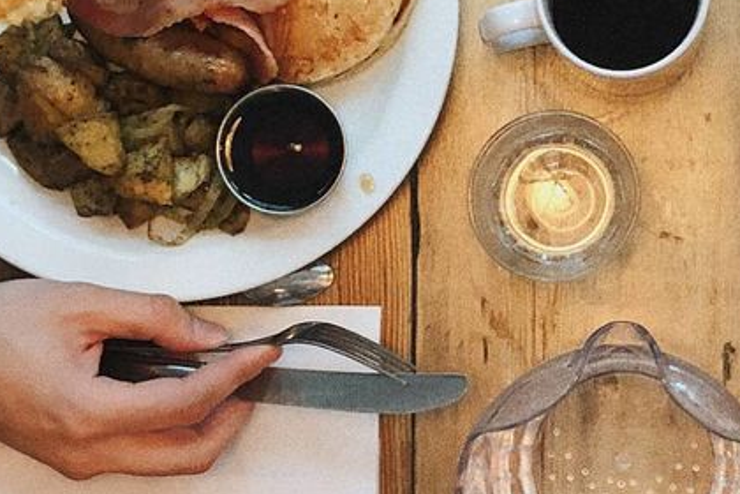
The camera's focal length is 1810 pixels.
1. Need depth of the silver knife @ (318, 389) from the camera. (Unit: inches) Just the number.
34.9
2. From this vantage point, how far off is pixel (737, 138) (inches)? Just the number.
35.7
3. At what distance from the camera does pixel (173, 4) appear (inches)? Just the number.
33.7
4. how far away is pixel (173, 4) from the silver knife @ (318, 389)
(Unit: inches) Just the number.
7.8
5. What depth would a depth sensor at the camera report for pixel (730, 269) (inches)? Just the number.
35.6
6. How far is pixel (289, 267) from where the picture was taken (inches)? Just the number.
34.9
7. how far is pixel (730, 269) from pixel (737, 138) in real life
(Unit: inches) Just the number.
2.6
